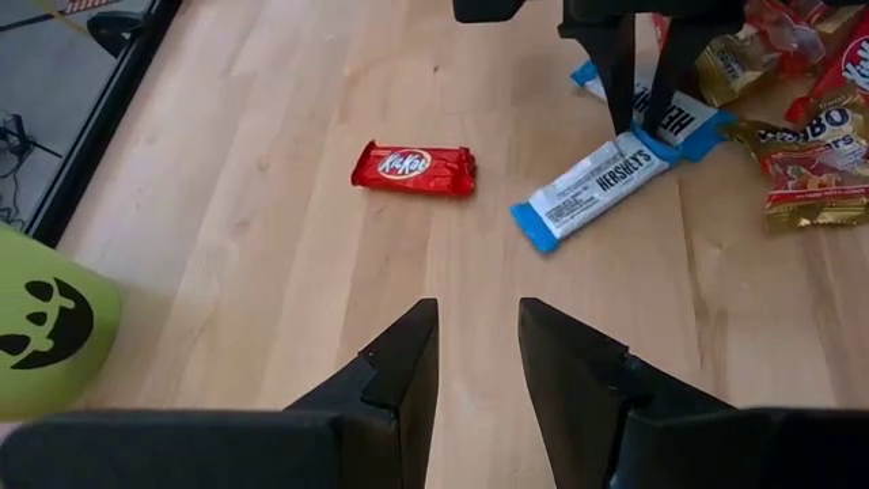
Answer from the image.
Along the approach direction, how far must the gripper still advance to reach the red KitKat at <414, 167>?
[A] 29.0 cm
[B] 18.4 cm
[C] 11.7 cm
B
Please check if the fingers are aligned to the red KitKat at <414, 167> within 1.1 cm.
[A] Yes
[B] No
B
